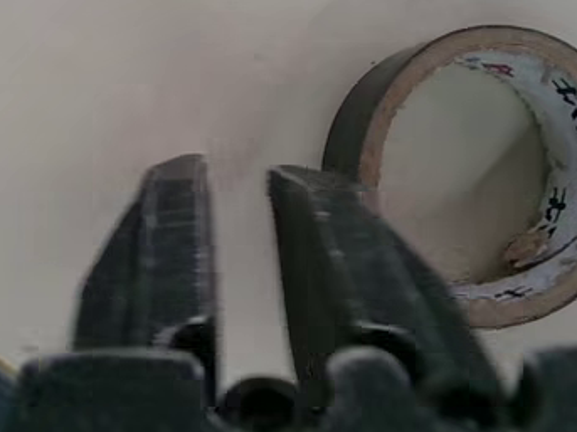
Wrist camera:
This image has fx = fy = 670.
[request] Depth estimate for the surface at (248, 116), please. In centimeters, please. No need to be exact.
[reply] about 12cm
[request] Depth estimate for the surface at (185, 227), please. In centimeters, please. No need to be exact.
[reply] about 8cm
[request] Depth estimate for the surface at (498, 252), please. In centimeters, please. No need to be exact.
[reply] about 14cm
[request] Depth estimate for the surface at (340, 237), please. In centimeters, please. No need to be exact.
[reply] about 8cm
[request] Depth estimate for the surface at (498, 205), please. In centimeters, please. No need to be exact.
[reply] about 14cm
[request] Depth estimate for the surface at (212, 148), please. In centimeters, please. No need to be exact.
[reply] about 12cm
